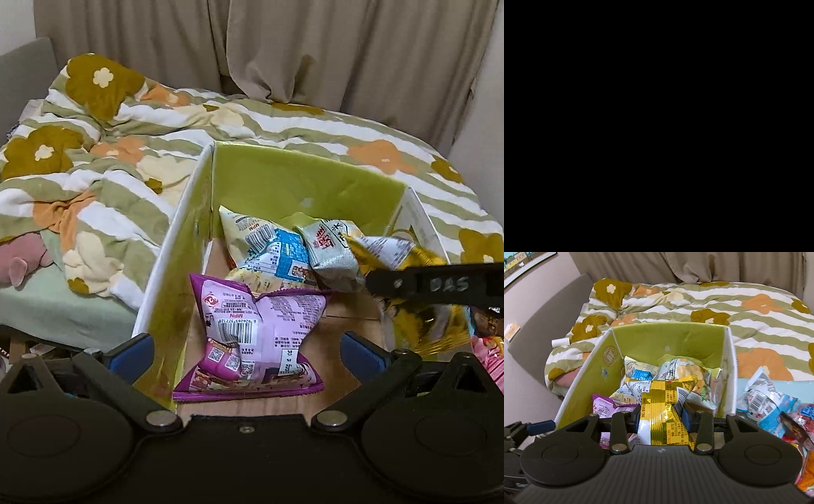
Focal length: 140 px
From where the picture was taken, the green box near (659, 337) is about 28.9 cm away.
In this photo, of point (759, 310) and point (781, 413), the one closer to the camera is point (781, 413).
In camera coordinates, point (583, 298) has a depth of 110.9 cm.
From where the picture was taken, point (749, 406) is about 20.7 cm away.
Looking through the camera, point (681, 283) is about 101.4 cm away.
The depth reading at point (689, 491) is 3.3 cm.
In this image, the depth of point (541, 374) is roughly 83.8 cm.
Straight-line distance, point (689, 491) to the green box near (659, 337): 27.8 cm.
